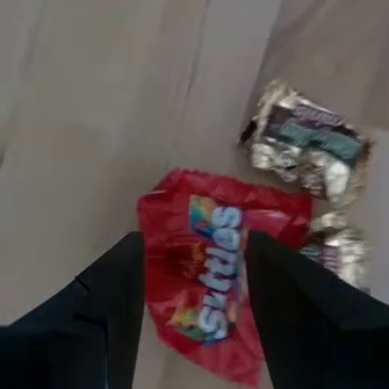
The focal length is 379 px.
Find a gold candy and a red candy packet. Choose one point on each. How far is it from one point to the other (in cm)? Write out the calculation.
Gold candy: pixel (307, 139), depth ≈ 14.4 cm
Red candy packet: pixel (208, 275), depth ≈ 13.8 cm
Gap across the image ≈ 6.4 cm
Depth gap = 14.4 - 13.8 = 0.6 cm
Straight-line distance = √(gap across the image² + depth gap²) = √(6.4² + 0.6²) = 6.4 cm
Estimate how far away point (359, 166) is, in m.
0.143
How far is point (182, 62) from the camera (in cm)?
15.7
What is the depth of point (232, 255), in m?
0.138
